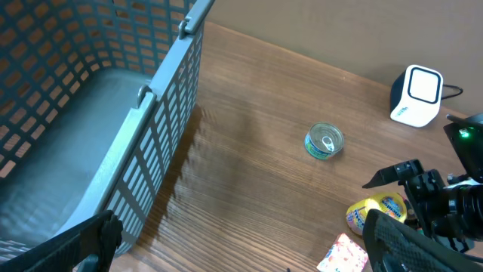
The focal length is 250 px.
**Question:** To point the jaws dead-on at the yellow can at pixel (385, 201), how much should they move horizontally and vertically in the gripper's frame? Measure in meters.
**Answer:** 0.226 meters to the right / 0.188 meters down

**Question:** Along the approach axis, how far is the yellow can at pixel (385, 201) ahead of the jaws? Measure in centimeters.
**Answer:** 22.9 centimeters

